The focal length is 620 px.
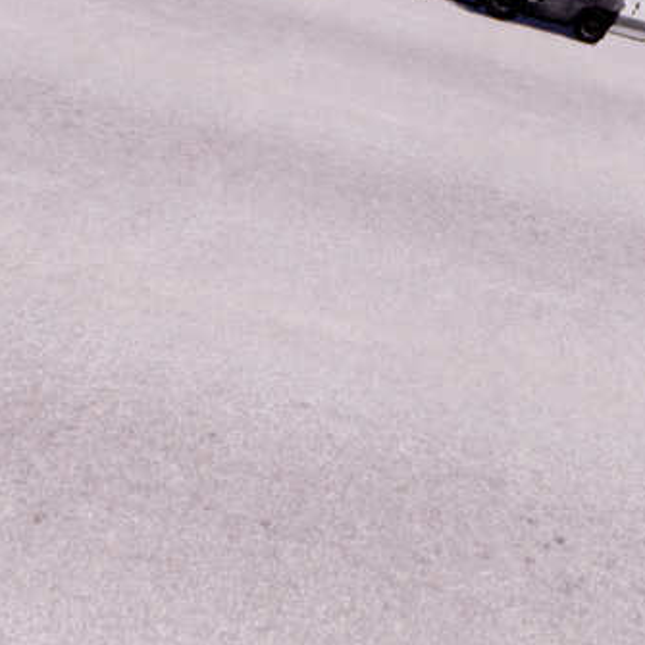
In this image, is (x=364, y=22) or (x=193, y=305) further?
(x=364, y=22)

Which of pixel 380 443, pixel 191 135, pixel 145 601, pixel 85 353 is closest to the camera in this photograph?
pixel 145 601

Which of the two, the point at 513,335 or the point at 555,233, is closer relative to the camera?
the point at 513,335

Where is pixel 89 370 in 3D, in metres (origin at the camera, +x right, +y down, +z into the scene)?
(-1.60, 0.32, 4.66)

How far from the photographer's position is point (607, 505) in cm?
425

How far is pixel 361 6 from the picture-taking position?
33.4ft

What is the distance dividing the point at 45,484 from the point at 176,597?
1.09m

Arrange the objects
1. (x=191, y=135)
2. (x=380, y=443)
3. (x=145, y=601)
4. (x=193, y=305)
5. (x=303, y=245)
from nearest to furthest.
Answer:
(x=145, y=601), (x=380, y=443), (x=193, y=305), (x=303, y=245), (x=191, y=135)

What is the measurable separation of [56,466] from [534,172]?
5.94 meters

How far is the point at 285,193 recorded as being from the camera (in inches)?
250

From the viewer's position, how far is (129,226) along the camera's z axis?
18.8 feet

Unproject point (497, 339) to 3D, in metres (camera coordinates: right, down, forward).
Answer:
(1.56, 0.15, 5.25)

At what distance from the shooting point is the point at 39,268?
5280 millimetres

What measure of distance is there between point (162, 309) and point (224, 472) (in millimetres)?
1550

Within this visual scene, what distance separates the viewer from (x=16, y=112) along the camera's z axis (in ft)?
22.1

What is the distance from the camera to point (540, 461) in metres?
4.45

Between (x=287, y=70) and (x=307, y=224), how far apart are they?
326 centimetres

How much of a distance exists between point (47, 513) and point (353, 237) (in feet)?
11.1

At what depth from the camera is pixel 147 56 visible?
7948 mm

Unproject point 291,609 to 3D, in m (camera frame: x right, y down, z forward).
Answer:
(-0.15, 1.63, 3.66)

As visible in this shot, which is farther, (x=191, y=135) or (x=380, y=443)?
(x=191, y=135)

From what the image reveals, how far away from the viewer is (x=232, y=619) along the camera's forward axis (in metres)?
3.61

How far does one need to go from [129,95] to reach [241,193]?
2.13 m
